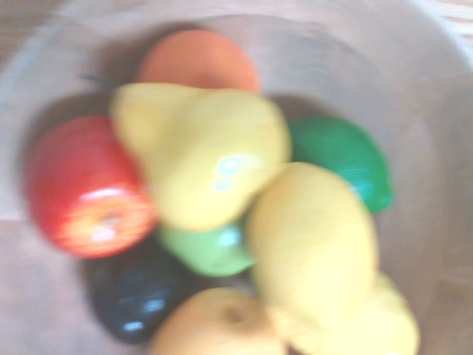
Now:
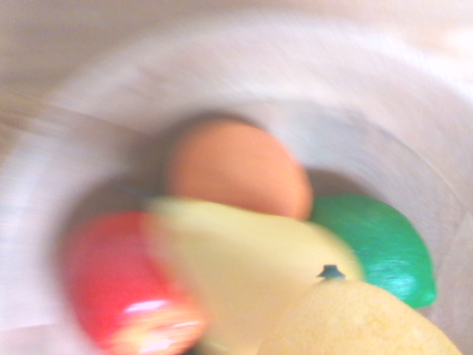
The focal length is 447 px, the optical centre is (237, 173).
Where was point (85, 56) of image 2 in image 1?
out of view
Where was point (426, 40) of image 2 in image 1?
out of view
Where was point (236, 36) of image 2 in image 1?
out of view
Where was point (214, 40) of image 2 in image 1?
out of view
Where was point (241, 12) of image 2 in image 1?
out of view
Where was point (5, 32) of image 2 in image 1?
out of view
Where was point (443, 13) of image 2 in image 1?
out of view
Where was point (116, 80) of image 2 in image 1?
out of view
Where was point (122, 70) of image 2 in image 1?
out of view
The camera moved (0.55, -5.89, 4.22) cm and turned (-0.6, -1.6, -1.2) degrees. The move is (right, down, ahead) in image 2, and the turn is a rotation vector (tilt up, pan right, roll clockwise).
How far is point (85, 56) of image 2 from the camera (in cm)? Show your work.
Same point in image 1: out of view, so can't triangulate
Depth: about 20.5 cm
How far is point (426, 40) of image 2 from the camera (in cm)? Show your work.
Same point in image 1: out of view, so can't triangulate
Depth: about 23.6 cm
